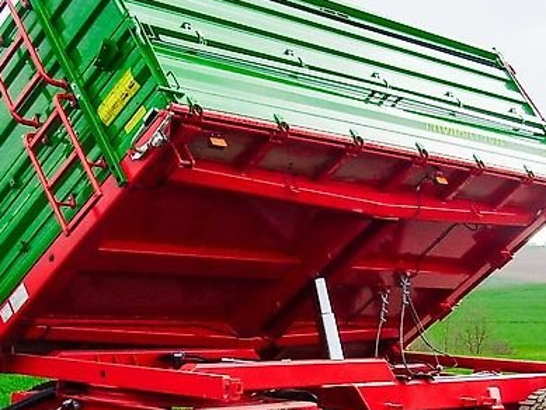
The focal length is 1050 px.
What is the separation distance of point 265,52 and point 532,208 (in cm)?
316

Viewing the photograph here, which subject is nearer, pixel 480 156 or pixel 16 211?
pixel 16 211

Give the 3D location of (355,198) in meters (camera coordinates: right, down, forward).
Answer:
(0.55, -0.04, 6.95)

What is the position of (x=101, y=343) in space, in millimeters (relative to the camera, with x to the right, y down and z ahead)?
(-1134, 916, 6936)

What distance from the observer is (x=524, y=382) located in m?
7.96

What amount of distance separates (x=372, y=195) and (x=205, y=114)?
1.80 metres

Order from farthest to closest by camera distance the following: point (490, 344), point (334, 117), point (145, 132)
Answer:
point (490, 344), point (334, 117), point (145, 132)

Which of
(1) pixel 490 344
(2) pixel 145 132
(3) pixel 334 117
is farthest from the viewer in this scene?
(1) pixel 490 344

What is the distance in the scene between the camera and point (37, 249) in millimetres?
6330

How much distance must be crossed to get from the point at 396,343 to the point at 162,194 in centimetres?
376

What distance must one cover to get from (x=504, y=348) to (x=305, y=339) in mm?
20829

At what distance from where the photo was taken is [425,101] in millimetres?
7950

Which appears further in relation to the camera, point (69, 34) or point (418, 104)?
point (418, 104)

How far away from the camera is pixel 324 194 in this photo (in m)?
6.74

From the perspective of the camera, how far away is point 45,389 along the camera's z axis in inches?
264

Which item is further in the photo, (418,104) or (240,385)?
(418,104)

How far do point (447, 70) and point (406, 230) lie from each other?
159 cm

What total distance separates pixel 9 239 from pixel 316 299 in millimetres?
2254

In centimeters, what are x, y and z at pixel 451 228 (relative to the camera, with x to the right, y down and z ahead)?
(141, 18, 830)

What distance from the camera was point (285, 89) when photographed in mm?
6586

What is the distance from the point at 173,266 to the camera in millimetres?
6810

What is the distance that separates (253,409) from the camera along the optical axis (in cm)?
587

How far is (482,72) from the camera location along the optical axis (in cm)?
915
